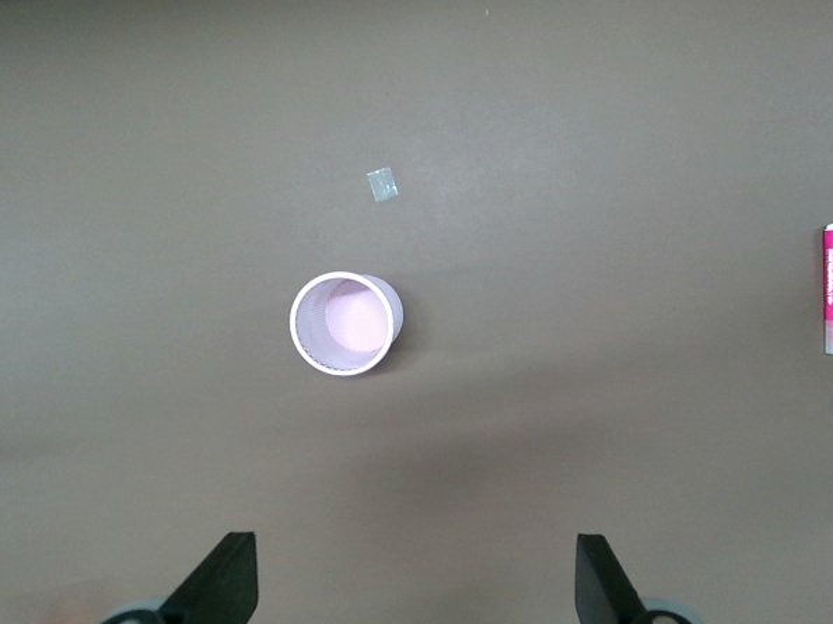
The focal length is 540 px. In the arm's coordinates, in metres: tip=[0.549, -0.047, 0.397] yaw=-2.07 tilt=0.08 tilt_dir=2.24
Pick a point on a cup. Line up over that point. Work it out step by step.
Cup: pixel (346, 315)
Where the gripper would land: (454, 339)
Offset right in the picture ~ -0.109 m
Offset up in the picture ~ 0.028 m
Picture right, in the arm's axes = (cos(yaw), sin(yaw)) = (cos(-2.07), sin(-2.07)) = (-0.479, -0.878)
Picture up, in the arm's axes = (-sin(yaw), cos(yaw)) = (0.878, -0.479)
Move = offset right * picture right + offset up * picture up = -0.109 * (-0.479, -0.878) + 0.028 * (0.878, -0.479) = (0.077, 0.082) m
New position = tip + move = (0.549, -0.047) + (0.077, 0.082) = (0.626, 0.035) m
Distance to move = sqrt(0.077**2 + 0.082**2) = 0.112 m
Lined up to begin with (within 0.02 m)? 0.112 >= 0.02, so no
